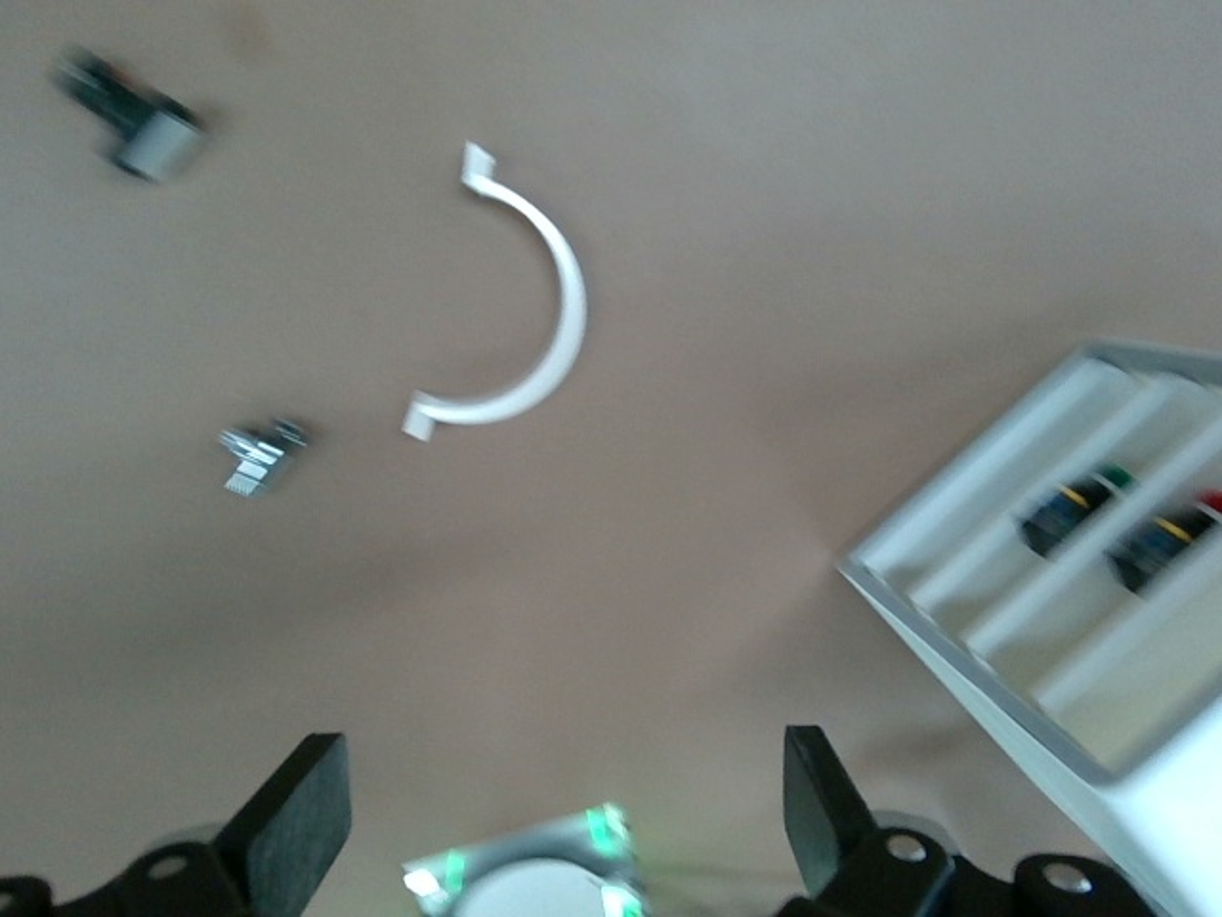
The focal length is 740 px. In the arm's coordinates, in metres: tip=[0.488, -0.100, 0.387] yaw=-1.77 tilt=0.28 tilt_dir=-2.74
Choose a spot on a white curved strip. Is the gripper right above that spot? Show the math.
White curved strip: at (516, 400)
Where the gripper would land: (516, 392)
Error right in the image: about 0.000 m
Error up in the image: about -0.005 m
Image right, in the arm's axes = (cos(yaw), sin(yaw)) = (cos(-1.77), sin(-1.77)) = (-0.198, -0.980)
Image up, in the arm's axes = (-sin(yaw), cos(yaw)) = (0.980, -0.198)
Move = error right * image right + error up * image up = 0.000 * (-0.198, -0.980) + (-0.005) * (0.980, -0.198) = (-0.005, 0.001) m
Goal = tip + move = (0.488, -0.100) + (-0.005, 0.001) = (0.483, -0.099) m
Distance to move = sqrt((-0.005)^2 + 0.001^2) = 0.005 m
Lined up (within 0.02 m)? 0.005 < 0.02, so yes
